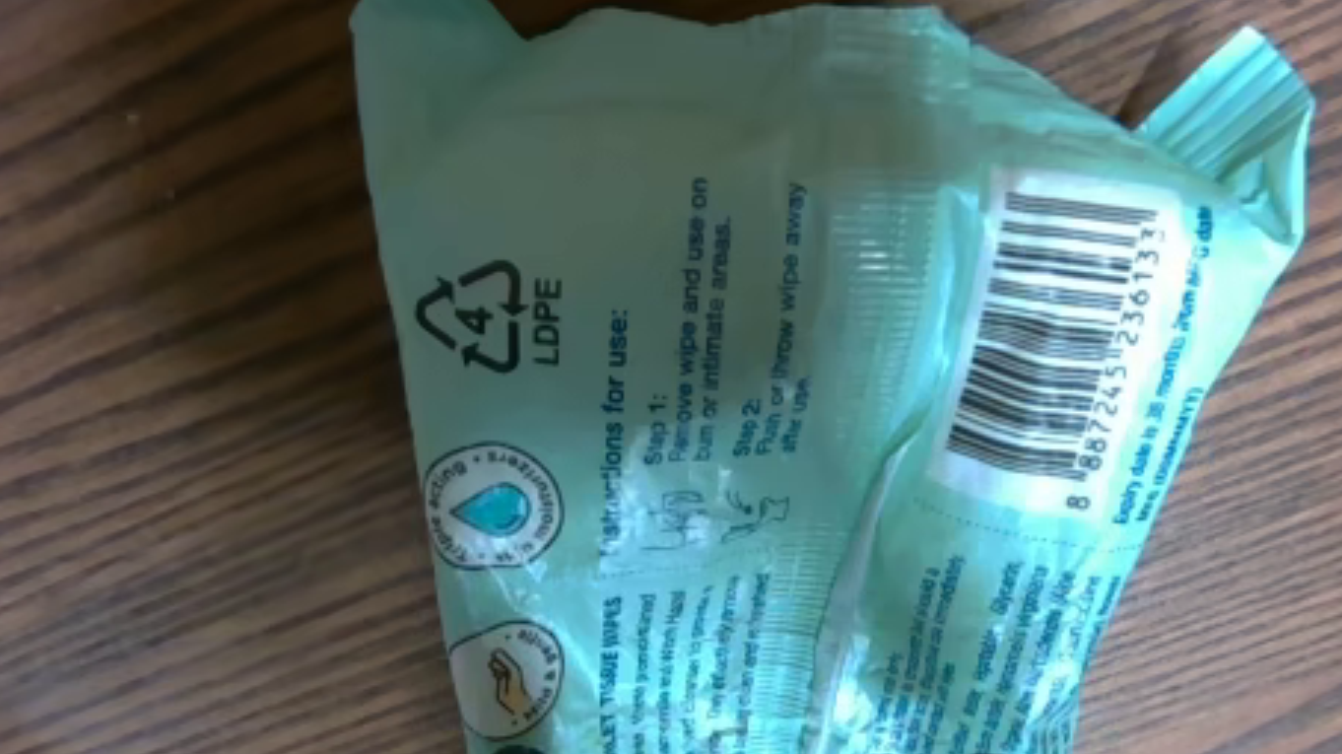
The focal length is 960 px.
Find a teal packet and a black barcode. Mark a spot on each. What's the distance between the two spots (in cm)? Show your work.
Teal packet: pixel (823, 300), depth ≈ 7.7 cm
Black barcode: pixel (1047, 353), depth ≈ 7.9 cm
Gap across the image ≈ 1.9 cm
Depth gap = 7.9 - 7.7 = 0.2 cm
Total distance = √(gap across the image² + depth gap²) = √(1.9² + 0.2²) = 1.9 cm
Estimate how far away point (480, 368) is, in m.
0.08
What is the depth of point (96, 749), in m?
0.13
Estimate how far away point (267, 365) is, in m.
0.10
